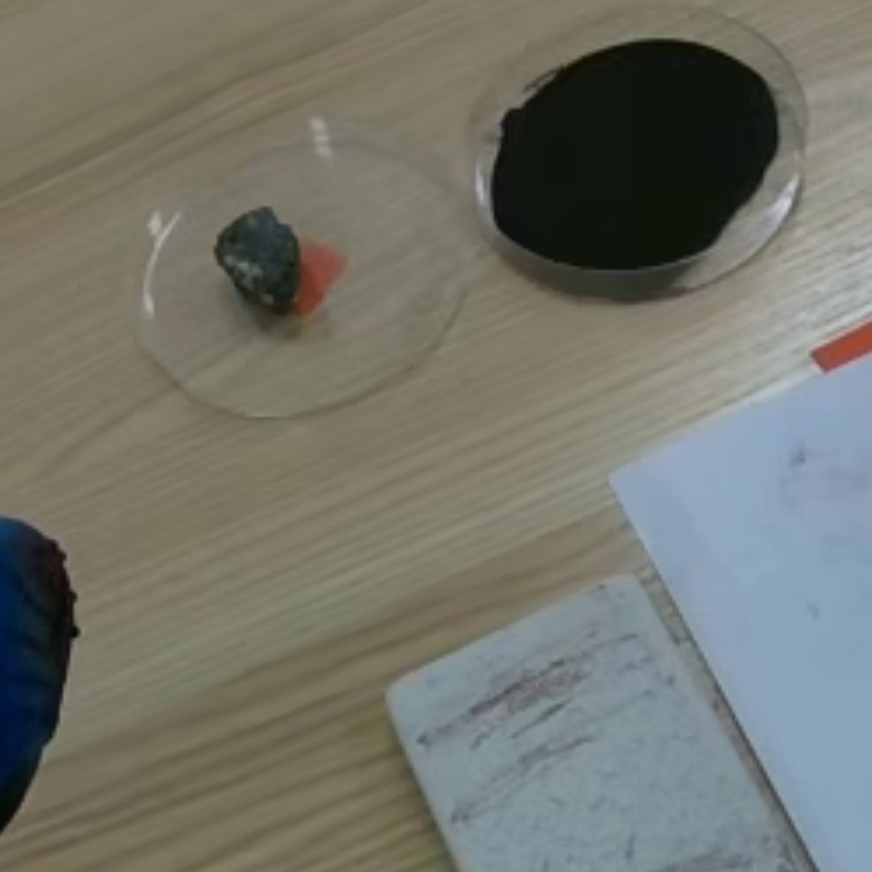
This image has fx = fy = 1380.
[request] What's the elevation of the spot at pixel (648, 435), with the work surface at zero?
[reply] 0 millimeters
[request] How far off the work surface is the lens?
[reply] 284 millimeters
